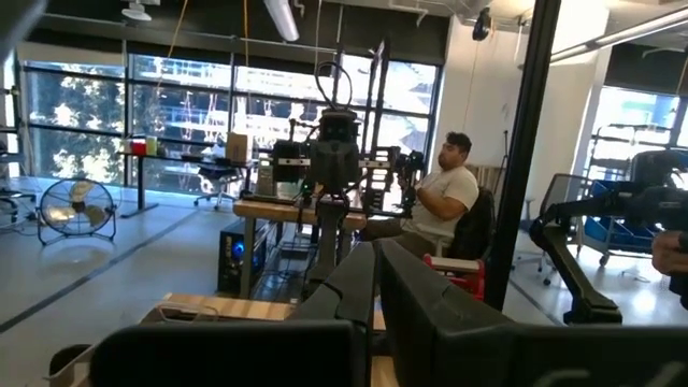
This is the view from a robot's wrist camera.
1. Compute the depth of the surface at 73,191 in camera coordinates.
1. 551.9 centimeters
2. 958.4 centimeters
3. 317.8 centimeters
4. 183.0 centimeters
3
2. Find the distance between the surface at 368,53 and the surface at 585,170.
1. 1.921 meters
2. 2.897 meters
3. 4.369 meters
2
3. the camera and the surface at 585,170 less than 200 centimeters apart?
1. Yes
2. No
2
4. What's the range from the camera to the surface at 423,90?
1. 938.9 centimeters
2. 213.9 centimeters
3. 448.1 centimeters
3
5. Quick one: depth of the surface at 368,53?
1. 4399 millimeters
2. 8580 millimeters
1
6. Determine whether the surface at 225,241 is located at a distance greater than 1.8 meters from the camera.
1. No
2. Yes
2
